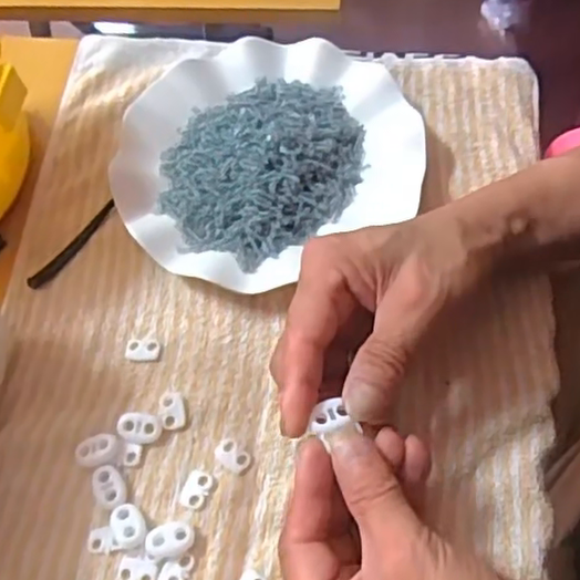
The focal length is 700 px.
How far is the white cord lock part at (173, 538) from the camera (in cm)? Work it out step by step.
Edge pixels: (144, 540), (194, 540)
Actual size ~ 2.4 cm
Size in pixels = 194 - 144 = 50 px
Distance = focal length * actual size / size in pixels = 700 * 2.4 / 50 = 33.6 cm
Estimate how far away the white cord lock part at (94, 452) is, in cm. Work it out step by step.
Edge pixels: (75, 457), (119, 443)
Actual size ~ 2.3 cm
Size in pixels = sqrt((119 - 75)**2 + (457 - 443)**2) = 46 px
Distance = focal length * actual size / size in pixels = 700 * 2.3 / 46 = 35.0 cm
